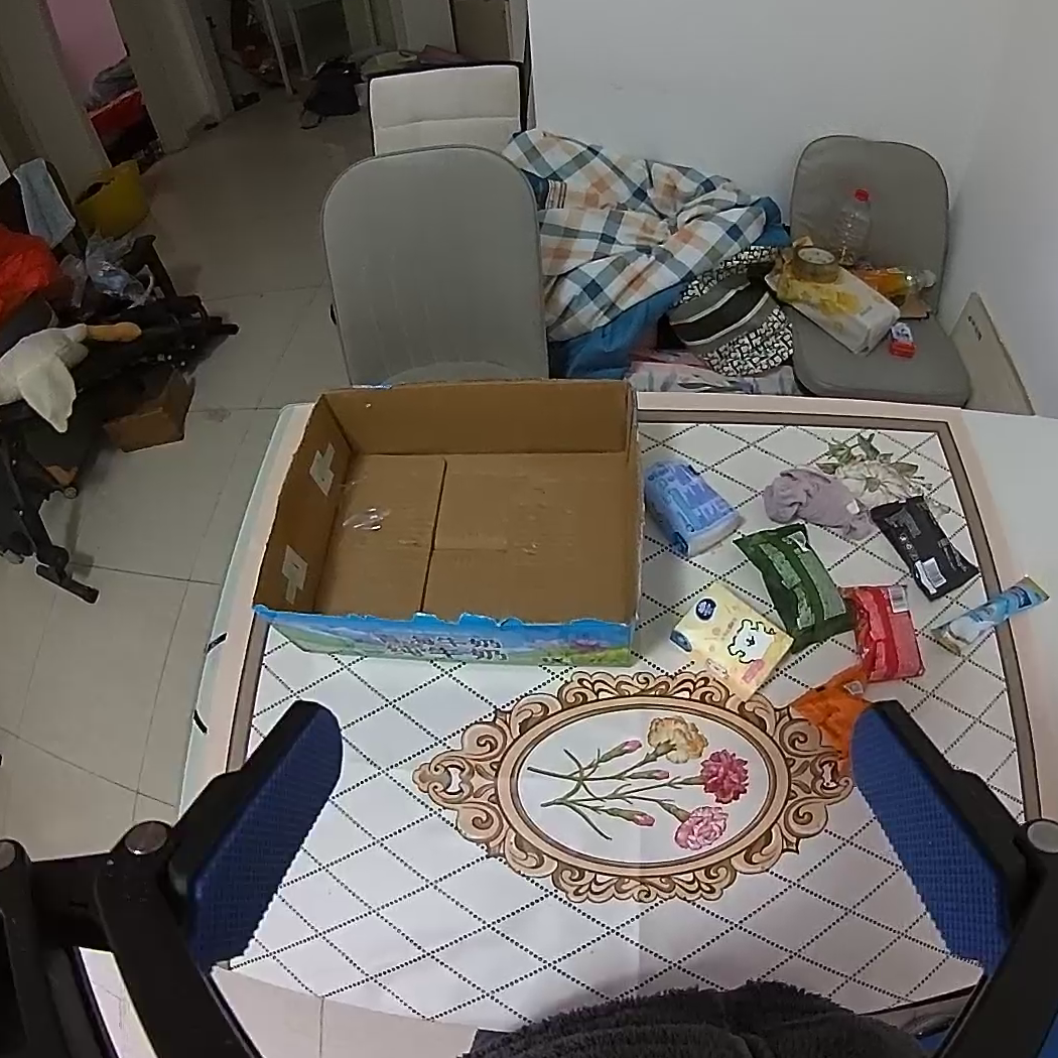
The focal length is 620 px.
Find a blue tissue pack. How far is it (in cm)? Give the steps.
Pixel: (689, 506)
Endpoints: (659, 530), (707, 482)
Size in the image = sqrt((707 - 659)^2 + (530 - 482)^2) = 68 px
True size: about 6.8 cm
Depth = focal length * true size / size in the image = 620 * 6.8 / 68 = 62.0 cm
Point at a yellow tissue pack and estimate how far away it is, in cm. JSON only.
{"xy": [733, 640], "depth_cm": 52.0}
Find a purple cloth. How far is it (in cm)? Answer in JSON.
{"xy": [813, 499], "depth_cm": 62.2}
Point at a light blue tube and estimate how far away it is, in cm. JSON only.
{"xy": [989, 615], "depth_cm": 54.1}
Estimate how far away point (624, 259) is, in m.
1.08
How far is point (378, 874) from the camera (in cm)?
45.6
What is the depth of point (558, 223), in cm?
110.3
